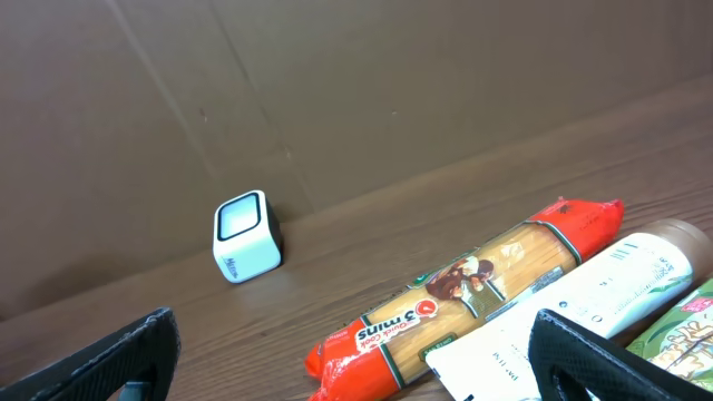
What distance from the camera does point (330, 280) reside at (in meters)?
0.46

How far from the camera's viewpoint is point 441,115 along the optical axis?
0.59 m

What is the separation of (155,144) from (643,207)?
2.296ft

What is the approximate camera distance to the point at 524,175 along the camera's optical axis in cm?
49.5

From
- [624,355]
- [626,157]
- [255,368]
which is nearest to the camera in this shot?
[624,355]

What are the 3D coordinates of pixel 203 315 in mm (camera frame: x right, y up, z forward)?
(-207, -162, 496)

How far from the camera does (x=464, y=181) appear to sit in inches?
21.46

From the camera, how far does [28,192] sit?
2.243 ft

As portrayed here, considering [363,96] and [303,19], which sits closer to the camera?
[303,19]

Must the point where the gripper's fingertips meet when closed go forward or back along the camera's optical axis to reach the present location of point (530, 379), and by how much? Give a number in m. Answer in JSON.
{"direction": "forward", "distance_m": 0.133}

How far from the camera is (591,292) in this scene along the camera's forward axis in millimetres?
252

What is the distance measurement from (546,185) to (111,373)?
48.3 centimetres

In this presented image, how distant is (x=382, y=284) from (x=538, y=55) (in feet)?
1.38

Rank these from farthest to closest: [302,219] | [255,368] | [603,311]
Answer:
[302,219], [255,368], [603,311]

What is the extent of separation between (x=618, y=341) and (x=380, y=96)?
0.45 m

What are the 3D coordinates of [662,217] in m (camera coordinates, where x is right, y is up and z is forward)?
(0.290, -0.018, 0.335)

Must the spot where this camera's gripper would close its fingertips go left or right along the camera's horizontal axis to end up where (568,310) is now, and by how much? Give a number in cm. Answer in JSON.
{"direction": "right", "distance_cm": 15.0}

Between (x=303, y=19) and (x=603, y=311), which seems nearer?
(x=603, y=311)

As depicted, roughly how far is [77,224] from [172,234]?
0.632 ft

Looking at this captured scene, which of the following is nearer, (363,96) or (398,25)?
(398,25)

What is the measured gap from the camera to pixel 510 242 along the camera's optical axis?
32.8cm

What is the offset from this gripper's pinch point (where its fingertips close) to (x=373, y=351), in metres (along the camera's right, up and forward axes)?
(0.016, -0.084, 0.186)

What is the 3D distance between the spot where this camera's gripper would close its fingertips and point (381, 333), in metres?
0.21

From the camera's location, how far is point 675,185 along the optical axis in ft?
1.19

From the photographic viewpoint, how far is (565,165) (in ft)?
1.55

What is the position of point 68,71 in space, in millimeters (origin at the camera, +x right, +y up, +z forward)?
(-464, 207, 583)

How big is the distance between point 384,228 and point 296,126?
0.768 ft
